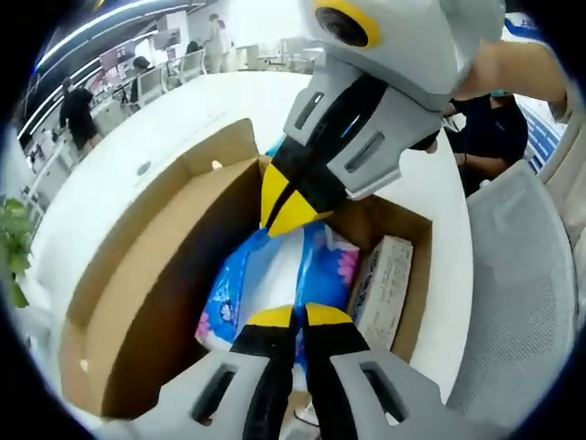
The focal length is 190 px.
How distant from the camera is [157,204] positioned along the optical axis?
208 millimetres

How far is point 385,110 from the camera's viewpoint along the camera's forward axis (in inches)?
3.06

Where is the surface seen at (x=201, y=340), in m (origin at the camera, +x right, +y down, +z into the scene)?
(-0.076, 0.094, 0.114)

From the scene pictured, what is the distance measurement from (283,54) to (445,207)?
4.632m

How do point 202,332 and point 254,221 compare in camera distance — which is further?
point 254,221

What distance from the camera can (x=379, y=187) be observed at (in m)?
0.096

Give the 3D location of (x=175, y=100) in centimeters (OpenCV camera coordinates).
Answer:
(-48.6, -45.9, 53.2)

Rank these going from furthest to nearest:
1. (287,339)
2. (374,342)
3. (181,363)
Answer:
(181,363) → (374,342) → (287,339)

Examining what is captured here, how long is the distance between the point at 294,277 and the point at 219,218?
2.77 inches

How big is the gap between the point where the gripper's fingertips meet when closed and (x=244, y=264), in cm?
4.4

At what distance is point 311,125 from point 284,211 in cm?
5.6

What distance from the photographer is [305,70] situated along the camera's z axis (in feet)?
6.343

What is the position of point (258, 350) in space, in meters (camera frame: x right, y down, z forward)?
(-0.016, 0.051, 0.061)

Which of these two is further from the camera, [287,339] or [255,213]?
[255,213]

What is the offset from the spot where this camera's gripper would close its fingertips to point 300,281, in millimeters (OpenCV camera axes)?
(3, -7, 3)

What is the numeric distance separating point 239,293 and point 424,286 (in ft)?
0.409

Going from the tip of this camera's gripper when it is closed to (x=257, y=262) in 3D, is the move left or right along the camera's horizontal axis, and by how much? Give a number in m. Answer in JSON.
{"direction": "left", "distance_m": 0.029}

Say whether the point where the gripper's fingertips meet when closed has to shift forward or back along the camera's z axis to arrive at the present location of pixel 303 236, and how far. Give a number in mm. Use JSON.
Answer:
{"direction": "forward", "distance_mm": 24}

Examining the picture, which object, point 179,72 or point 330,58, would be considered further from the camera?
point 179,72

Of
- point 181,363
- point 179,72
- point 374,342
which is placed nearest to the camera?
point 374,342

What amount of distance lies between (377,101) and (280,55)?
4.713 metres

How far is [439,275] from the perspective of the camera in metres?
0.185

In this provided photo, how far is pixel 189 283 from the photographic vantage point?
12.1 cm

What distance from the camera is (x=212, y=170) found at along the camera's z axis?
209 millimetres

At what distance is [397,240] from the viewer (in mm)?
141

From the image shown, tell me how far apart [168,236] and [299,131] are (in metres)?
0.124

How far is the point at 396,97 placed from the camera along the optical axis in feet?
0.235
